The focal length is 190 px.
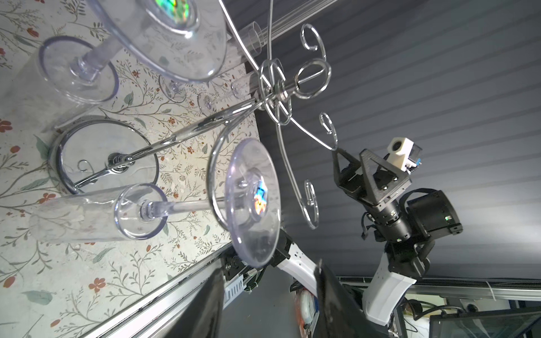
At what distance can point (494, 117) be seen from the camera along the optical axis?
1.788ft

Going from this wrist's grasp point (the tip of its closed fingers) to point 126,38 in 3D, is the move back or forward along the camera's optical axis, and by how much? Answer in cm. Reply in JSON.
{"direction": "back", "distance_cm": 2.3}

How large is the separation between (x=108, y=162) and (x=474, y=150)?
0.915m

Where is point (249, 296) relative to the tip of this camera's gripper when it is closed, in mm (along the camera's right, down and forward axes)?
(-62, 306, 472)

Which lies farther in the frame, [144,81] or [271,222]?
[144,81]

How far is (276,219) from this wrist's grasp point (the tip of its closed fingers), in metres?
0.045

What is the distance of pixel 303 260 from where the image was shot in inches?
20.28

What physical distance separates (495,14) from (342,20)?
0.424 meters

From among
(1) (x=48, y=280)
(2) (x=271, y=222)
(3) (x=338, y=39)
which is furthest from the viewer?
(3) (x=338, y=39)

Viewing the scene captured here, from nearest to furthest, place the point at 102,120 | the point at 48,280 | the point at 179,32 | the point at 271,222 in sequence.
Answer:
the point at 179,32 < the point at 271,222 < the point at 48,280 < the point at 102,120

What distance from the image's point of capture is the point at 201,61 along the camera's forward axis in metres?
0.099

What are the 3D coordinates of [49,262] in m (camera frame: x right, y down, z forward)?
(-0.288, 0.113, 0.245)

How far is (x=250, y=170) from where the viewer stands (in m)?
0.113

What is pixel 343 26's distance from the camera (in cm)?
71.3

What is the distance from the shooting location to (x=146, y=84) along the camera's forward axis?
41.2cm

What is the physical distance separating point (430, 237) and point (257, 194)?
399mm

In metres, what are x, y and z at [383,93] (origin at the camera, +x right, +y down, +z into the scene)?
(0.396, -0.249, 0.663)

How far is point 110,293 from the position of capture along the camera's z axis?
292 millimetres

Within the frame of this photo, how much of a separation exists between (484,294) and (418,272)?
0.430 metres

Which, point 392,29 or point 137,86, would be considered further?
point 392,29

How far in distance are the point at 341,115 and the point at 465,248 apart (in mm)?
560

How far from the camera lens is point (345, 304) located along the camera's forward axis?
6.8cm

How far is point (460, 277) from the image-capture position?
600 millimetres

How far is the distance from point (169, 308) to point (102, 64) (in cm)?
40.8

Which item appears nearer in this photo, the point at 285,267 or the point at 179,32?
the point at 179,32

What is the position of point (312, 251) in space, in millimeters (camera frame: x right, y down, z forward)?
(179, 330, 813)

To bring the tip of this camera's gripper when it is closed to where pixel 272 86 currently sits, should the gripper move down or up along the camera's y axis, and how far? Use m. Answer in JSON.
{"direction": "up", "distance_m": 0.122}
